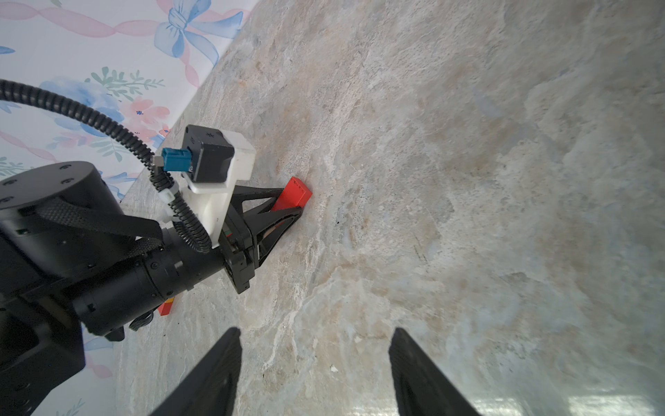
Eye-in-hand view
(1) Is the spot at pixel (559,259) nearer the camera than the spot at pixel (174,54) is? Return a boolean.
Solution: true
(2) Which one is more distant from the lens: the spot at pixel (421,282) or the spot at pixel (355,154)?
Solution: spot at pixel (355,154)
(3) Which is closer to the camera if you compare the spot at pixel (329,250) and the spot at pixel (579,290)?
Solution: spot at pixel (579,290)
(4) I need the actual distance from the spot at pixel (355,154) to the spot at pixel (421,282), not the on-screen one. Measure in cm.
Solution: 13.7
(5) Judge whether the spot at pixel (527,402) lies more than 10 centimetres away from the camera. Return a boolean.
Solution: true
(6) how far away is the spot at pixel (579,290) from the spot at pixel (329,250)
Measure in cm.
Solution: 19.2
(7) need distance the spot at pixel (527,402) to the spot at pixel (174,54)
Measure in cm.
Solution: 67.3
